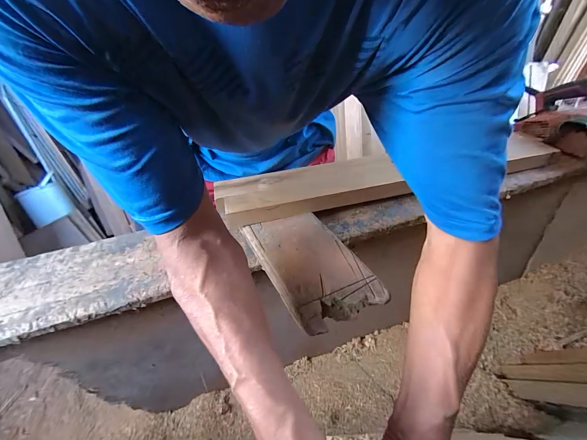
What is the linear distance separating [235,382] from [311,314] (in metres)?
0.142

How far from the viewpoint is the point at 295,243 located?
1.457 feet

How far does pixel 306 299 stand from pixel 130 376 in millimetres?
491

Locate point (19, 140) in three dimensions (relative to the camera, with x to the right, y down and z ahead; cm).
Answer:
(-131.4, -38.3, 129.1)

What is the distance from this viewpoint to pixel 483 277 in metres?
0.271

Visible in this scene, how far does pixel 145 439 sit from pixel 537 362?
38.93 inches

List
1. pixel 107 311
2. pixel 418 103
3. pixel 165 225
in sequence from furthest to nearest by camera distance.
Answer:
1. pixel 107 311
2. pixel 165 225
3. pixel 418 103

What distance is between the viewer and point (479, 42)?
0.622 feet

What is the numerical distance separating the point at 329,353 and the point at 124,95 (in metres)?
0.804

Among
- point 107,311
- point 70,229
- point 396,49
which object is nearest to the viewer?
point 396,49

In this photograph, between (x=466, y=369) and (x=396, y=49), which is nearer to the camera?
(x=396, y=49)

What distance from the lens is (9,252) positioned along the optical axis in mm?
978

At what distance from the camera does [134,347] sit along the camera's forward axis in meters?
0.551

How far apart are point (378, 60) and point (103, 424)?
3.506 feet

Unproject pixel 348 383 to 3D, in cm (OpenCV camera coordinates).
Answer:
(14.7, 43.5, 71.4)

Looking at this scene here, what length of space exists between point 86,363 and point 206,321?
46.3cm

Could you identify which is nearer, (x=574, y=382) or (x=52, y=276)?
(x=52, y=276)

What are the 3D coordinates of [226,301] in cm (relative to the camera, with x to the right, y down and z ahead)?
(-6.3, 7.8, 25.3)

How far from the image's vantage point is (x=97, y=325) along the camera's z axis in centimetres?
49.6

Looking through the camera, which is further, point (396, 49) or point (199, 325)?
point (199, 325)

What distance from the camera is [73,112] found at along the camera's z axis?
0.198 meters

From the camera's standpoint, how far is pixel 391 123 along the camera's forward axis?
29.4cm

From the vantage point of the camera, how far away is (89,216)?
1296 millimetres
